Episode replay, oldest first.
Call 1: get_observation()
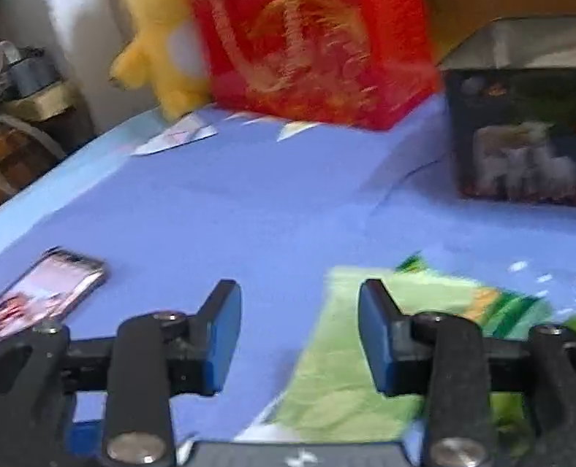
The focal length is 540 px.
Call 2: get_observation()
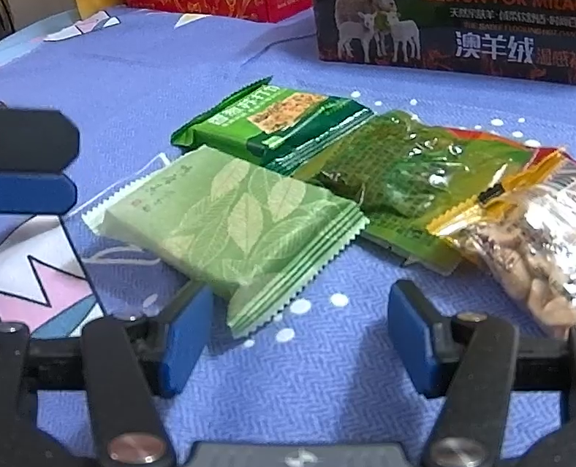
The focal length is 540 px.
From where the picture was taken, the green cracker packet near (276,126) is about twenty-four centimetres away.
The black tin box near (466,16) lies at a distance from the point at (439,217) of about eighteen centimetres.
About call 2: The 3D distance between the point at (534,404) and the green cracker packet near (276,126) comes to seventeen centimetres.
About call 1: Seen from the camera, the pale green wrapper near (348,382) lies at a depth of nineteen centimetres.
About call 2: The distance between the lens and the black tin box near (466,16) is twenty-nine centimetres.
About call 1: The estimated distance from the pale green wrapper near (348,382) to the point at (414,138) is twenty-five centimetres.
